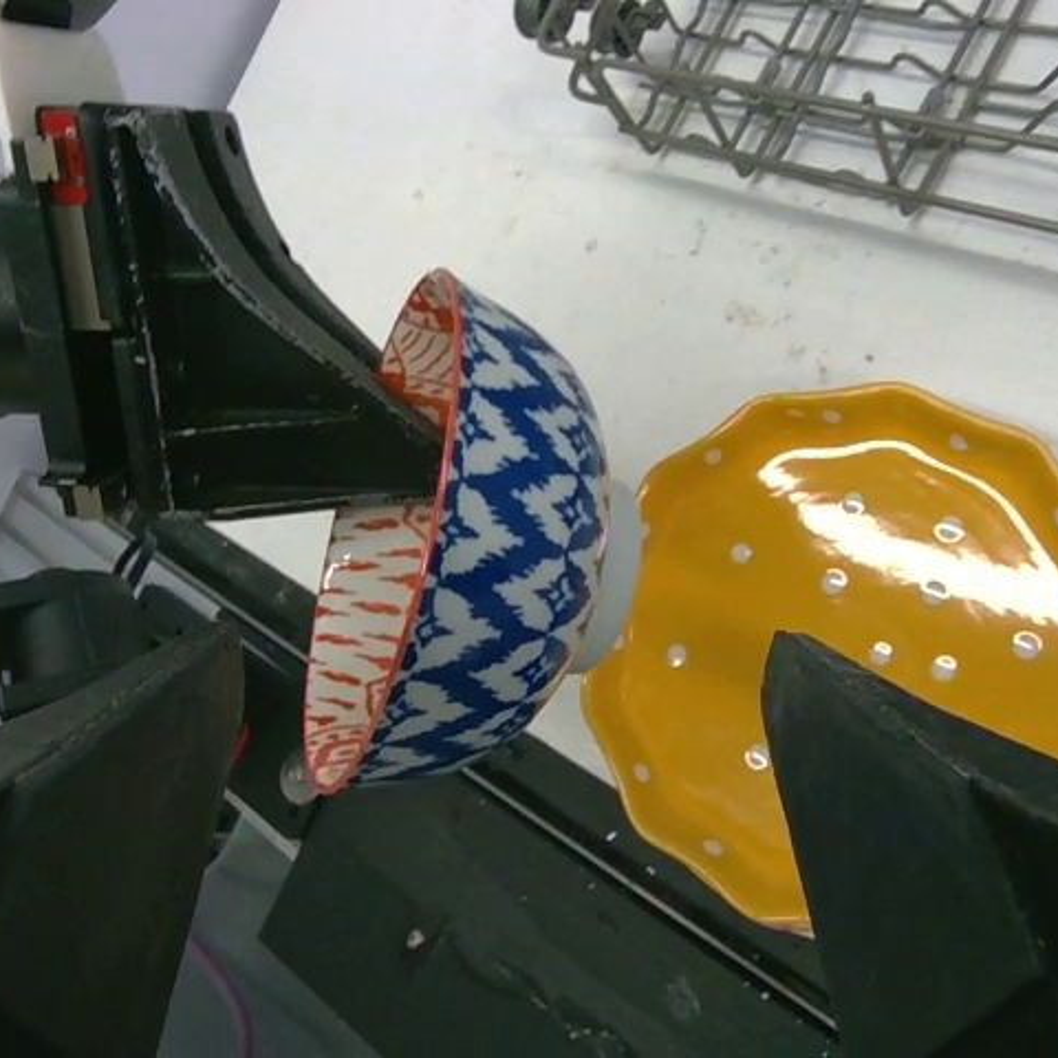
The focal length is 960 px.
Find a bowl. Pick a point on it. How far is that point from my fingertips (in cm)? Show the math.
Where the fingertips would meet: at (500, 645), depth ≈ 14.9 cm
Bowl: at (463, 554), depth ≈ 16.2 cm
Ahead = object depth - fingertip depth = 16.2 - 14.9 = 1.3 cm
Right of the fingertips ≈ -0.6 cm
Down from the fingertips ≈ -1.4 cm
Total distance = √(ahead² + right² + down²) = √(1.3² + (-0.6)² + (-1.4)²) = 2.0 cm
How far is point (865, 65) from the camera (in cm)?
45.5
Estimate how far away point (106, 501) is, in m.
0.234
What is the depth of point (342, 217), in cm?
62.2
